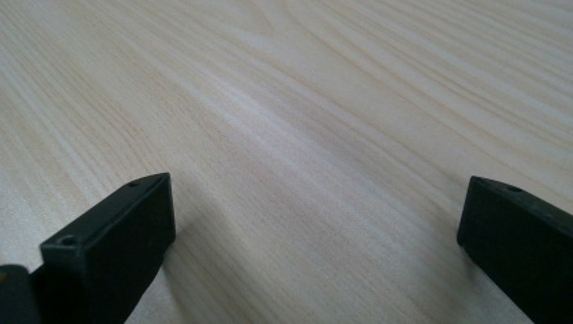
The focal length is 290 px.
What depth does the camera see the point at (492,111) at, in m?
0.119
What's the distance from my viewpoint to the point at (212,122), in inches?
4.7
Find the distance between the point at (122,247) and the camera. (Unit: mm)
61
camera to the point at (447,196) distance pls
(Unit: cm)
10.3
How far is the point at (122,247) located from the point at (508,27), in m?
0.183
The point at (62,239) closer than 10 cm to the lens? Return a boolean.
true
